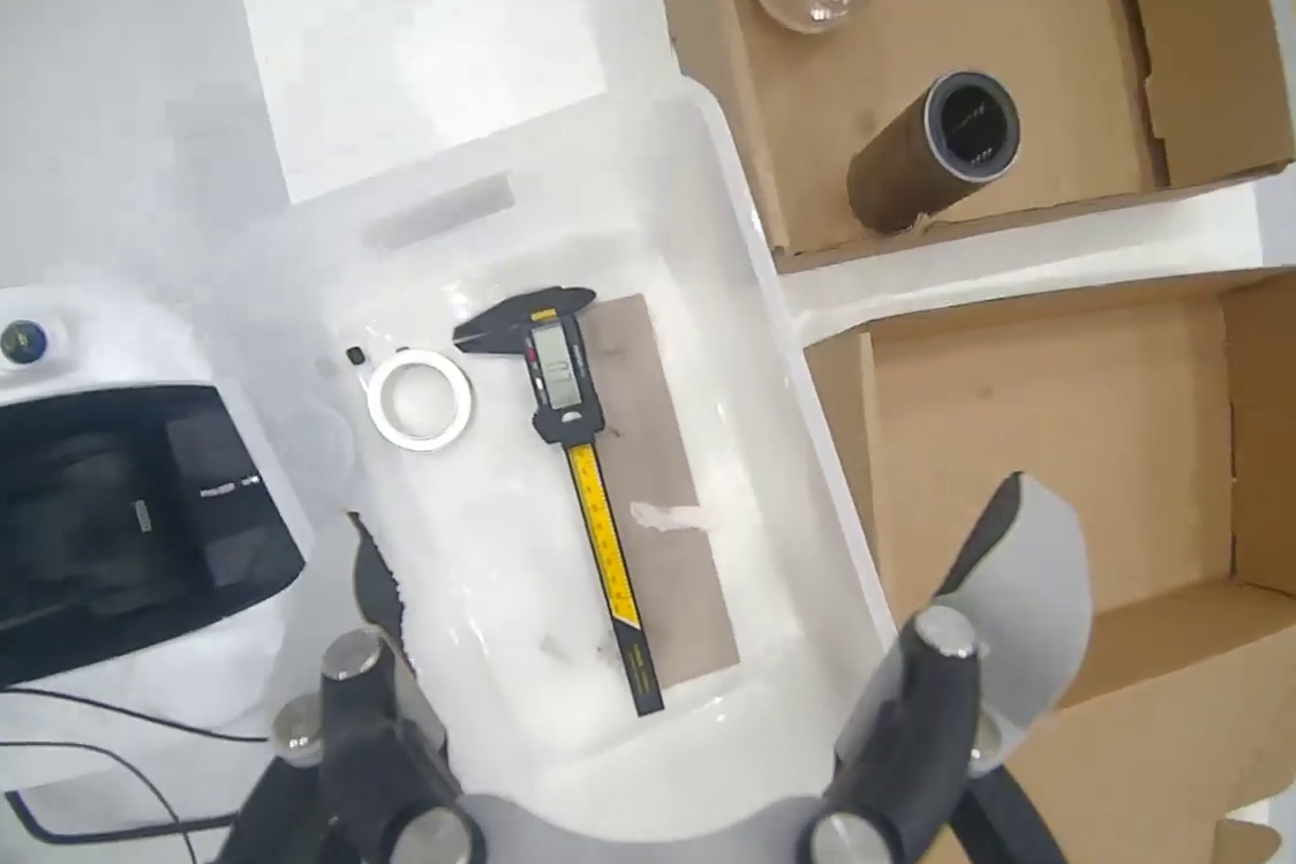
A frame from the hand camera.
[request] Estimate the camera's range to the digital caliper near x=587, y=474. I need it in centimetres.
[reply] 28.7 cm.
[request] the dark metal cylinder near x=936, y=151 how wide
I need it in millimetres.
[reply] 50 mm.
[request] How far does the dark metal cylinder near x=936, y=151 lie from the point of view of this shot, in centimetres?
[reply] 23.2 cm.
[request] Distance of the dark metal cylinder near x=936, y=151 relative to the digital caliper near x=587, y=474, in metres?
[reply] 0.217 m.
